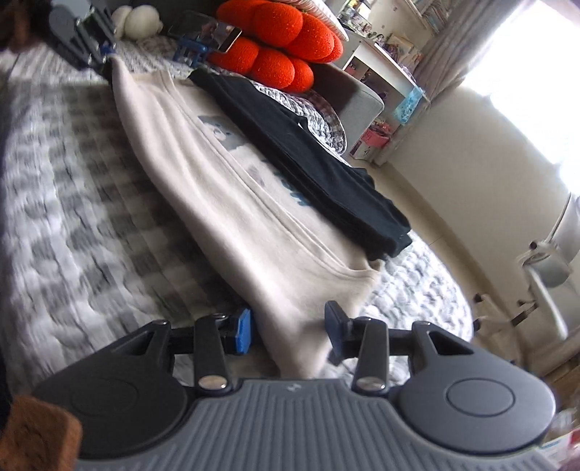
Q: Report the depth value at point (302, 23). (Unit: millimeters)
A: around 494mm
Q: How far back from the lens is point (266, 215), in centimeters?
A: around 21.7cm
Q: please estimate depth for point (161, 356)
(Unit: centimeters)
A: around 6.5cm
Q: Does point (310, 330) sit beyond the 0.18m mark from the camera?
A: nope
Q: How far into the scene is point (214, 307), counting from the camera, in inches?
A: around 5.7in
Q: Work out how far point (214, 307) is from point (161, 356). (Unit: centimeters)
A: around 8.0cm
